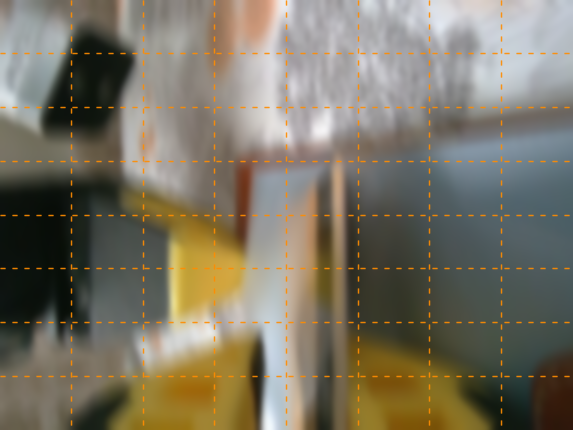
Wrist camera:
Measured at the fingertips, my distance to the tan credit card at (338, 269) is 1.2 in.
